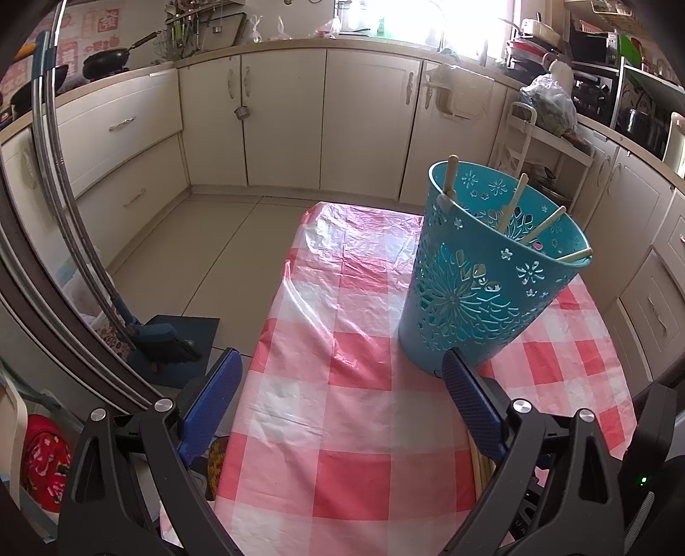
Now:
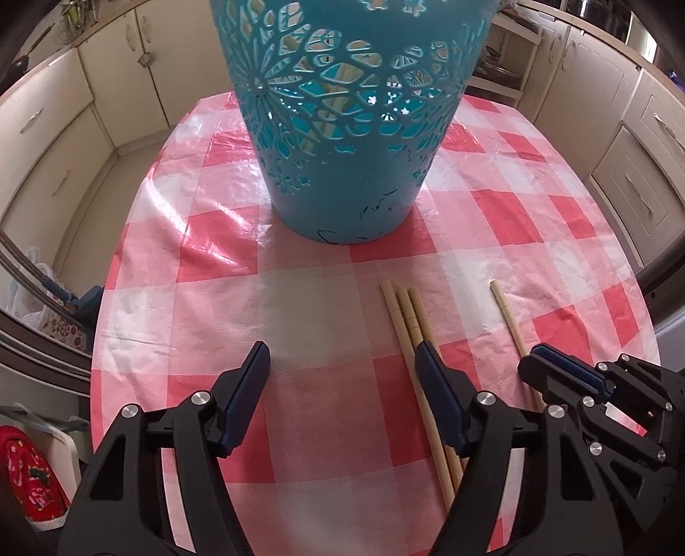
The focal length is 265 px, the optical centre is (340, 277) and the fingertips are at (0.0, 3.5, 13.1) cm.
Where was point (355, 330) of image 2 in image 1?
[447, 434]
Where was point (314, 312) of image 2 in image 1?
[425, 421]
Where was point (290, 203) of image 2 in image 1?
[425, 352]
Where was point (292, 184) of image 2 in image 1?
[437, 346]
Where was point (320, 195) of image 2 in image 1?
[451, 356]
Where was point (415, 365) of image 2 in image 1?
[476, 455]
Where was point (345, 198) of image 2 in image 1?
[463, 359]
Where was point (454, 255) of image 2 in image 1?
[507, 391]
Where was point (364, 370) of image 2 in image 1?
[450, 457]
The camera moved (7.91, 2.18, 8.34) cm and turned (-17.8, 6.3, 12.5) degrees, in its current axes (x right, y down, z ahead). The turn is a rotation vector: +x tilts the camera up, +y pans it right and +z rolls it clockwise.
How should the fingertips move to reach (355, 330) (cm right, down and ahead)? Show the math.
Same point in image 1: (447, 434)
Lens distortion: too large to triangulate
Estimated depth ≈ 13.3 cm
Right of the camera = (x - centre x) * depth / focal length = (355 - 340) * 13.3 / 265 = 0.8 cm
Down from the camera = (y - centre y) * depth / focal length = (330 - 277) * 13.3 / 265 = 2.7 cm
Offset = (right, down, depth) - fingertips = (0.8, 2.7, 13.3) - (0.0, 3.5, 13.1) = (0.8, -0.8, 0.2) cm
Between the fingers? yes
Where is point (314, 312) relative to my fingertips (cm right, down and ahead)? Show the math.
Same point in image 1: (425, 421)
Lens distortion: too large to triangulate
Estimated depth ≈ 13.7 cm
Right of the camera = (x - centre x) * depth / focal length = (314 - 340) * 13.7 / 265 = -1.3 cm
Down from the camera = (y - centre y) * depth / focal length = (312 - 277) * 13.7 / 265 = 1.8 cm
Offset = (right, down, depth) - fingertips = (-1.3, 1.8, 13.7) - (0.0, 3.5, 13.1) = (-1.3, -1.7, 0.6) cm
Between the fingers? maybe
